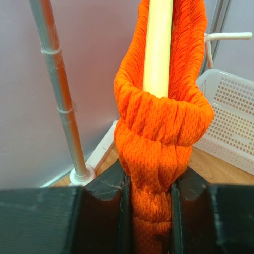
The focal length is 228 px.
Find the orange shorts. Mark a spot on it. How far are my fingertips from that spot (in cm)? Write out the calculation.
Where the fingertips would meet: at (153, 152), depth ~ 14.9 cm
Orange shorts: at (162, 127), depth ~ 7.9 cm
Ahead = object depth - fingertip depth = 7.9 - 14.9 = -7.0 cm
Right of the fingertips ~ 0.3 cm
Down from the fingertips ~ -1.7 cm
Distance = sqrt(ahead**2 + right**2 + down**2) = sqrt((-7.0)**2 + 0.3**2 + (-1.7)**2) = 7.2 cm
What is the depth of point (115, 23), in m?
0.46
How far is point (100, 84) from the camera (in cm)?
52.1
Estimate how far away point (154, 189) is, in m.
0.08
